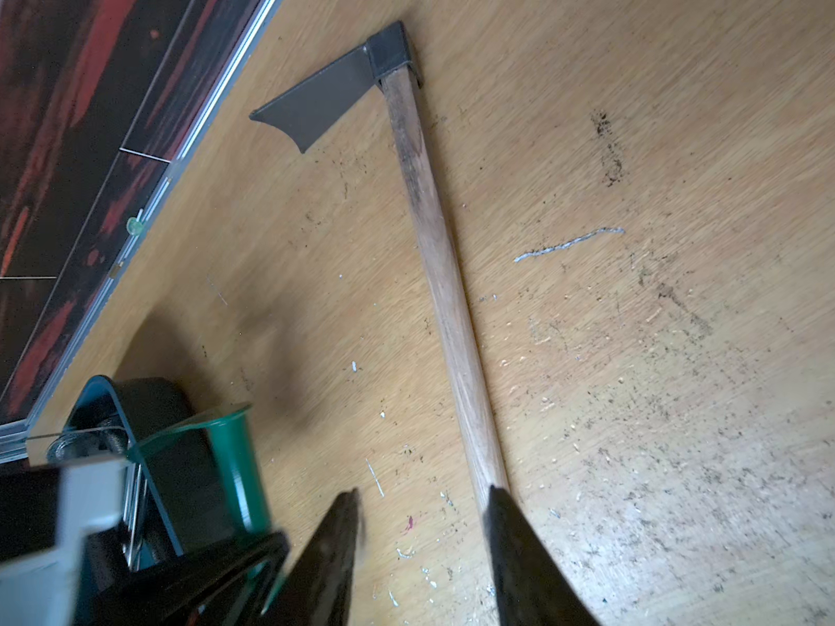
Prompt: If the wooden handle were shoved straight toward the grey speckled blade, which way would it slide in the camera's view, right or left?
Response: left

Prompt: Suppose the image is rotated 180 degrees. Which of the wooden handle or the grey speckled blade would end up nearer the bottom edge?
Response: the grey speckled blade

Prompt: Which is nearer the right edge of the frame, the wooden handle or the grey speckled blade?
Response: the wooden handle

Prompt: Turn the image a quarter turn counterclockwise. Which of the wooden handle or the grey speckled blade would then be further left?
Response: the grey speckled blade

